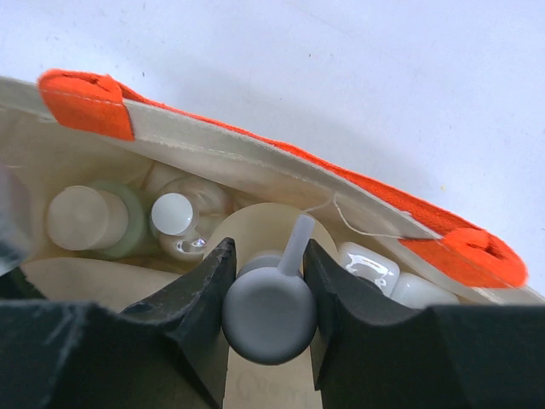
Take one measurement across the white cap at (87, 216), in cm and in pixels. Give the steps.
True span ≈ 4.5 cm
Opposite edges: (87, 187), (87, 249)
Span in the image = 249 - 187 = 62 px
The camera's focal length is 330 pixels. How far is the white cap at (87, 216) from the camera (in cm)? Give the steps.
Depth = focal length · true span / span in the image = 330 · 4.5 / 62 = 24.0 cm
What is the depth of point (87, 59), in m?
0.414
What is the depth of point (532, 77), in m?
0.410
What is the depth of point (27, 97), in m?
0.153
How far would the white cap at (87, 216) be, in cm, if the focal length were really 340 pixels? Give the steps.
Depth = focal length · true span / span in the image = 340 · 4.5 / 62 = 24.7 cm
